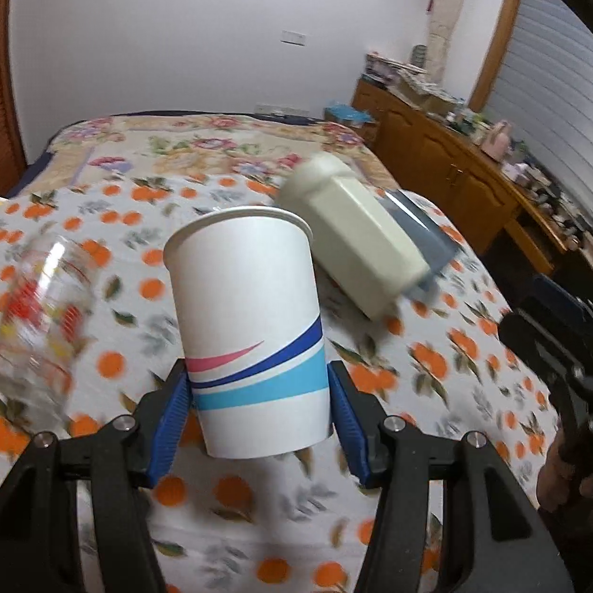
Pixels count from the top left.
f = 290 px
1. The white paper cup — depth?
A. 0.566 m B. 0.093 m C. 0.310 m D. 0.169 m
B
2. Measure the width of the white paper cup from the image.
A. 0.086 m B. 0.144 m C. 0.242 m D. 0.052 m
D
